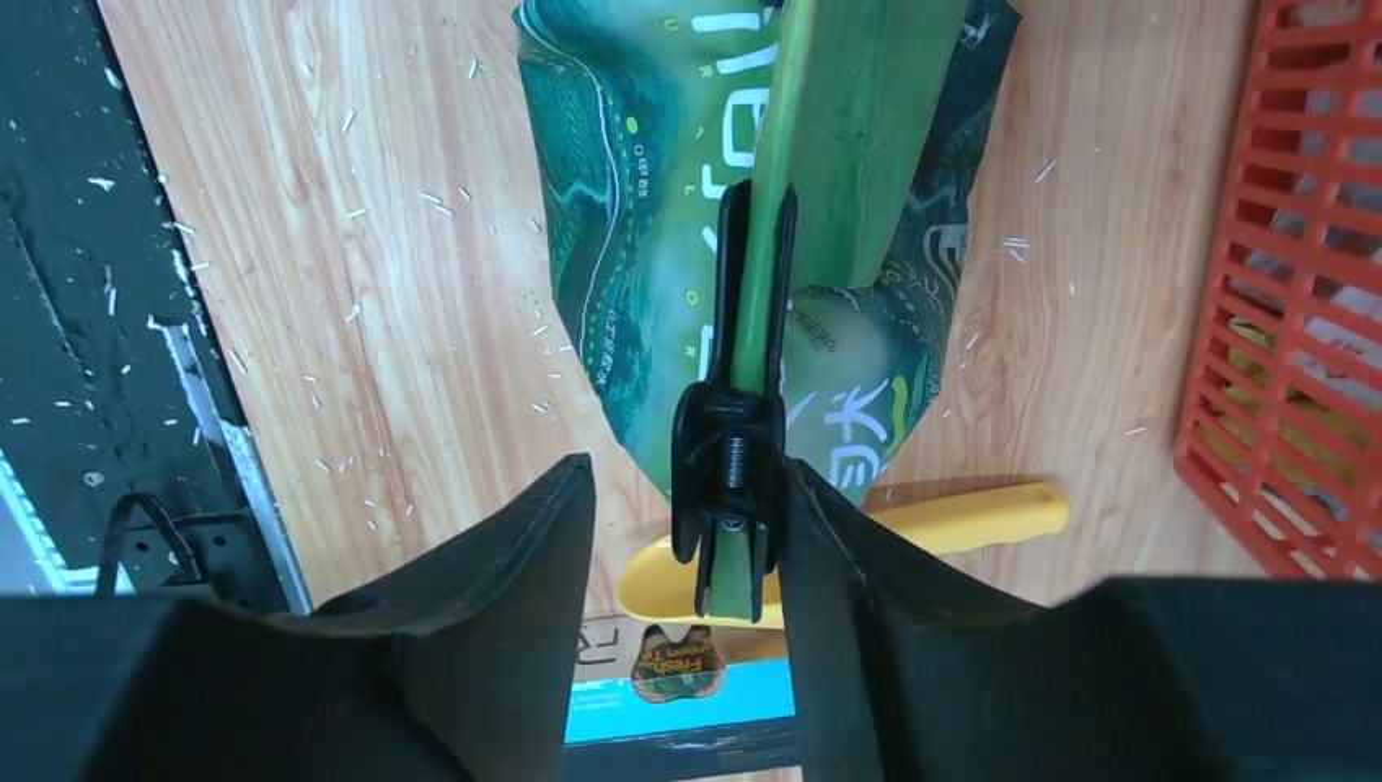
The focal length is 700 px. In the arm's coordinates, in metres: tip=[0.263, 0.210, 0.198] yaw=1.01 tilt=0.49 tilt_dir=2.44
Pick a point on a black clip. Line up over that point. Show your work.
Black clip: pixel (732, 422)
Going straight down, the gripper lands at: (651, 387)
Error right in the picture ≈ 0.014 m
Error up in the picture ≈ 0.018 m, ignoring height (the point only appears below the landing spot because of the viewpoint)
Picture right, in the arm's axes = (cos(yaw), sin(yaw)) = (cos(1.01), sin(1.01)) = (0.532, 0.847)
Picture up, in the arm's axes = (-sin(yaw), cos(yaw)) = (-0.847, 0.532)
Move = error right · picture right + error up · picture up = 0.014 · (0.532, 0.847) + 0.018 · (-0.847, 0.532) = (-0.008, 0.021) m
Target = tip + move = (0.263, 0.210) + (-0.008, 0.021) = (0.255, 0.231) m
Distance to move = √((-0.008)² + 0.021²) = 0.022 m
Lined up before moving (within 0.02 m)? 0.022 ≥ 0.02, so no
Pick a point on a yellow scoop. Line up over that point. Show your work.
Yellow scoop: pixel (1009, 514)
Going straight down, the gripper lands at: (651, 387)
Error right in the picture ≈ 0.178 m
Error up in the picture ≈ -0.121 m
Picture right, in the arm's axes = (cos(yaw), sin(yaw)) = (cos(1.01), sin(1.01)) = (0.532, 0.847)
Picture up, in the arm's axes = (-sin(yaw), cos(yaw)) = (-0.847, 0.532)
Move = error right · picture right + error up · picture up = 0.178 · (0.532, 0.847) + (-0.121) · (-0.847, 0.532) = (0.197, 0.086) m
Target = tip + move = (0.263, 0.210) + (0.197, 0.086) = (0.460, 0.296) m
Distance to move = √(0.197² + 0.086²) = 0.215 m
Lined up before moving (within 0.02 m)? 0.215 ≥ 0.02, so no
